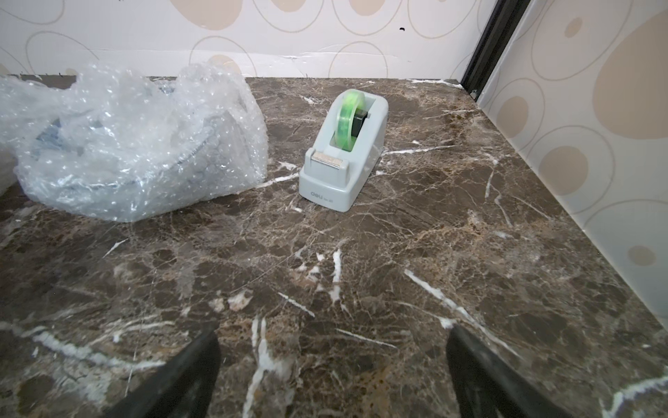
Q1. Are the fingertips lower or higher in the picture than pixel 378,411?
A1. higher

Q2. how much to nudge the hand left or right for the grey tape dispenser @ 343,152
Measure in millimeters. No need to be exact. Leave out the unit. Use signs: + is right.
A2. 8

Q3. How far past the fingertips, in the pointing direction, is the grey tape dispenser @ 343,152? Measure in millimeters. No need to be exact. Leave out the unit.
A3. 148

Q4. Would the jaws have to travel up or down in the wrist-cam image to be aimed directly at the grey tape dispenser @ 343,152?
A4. up

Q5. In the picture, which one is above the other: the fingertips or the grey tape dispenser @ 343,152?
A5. the grey tape dispenser @ 343,152

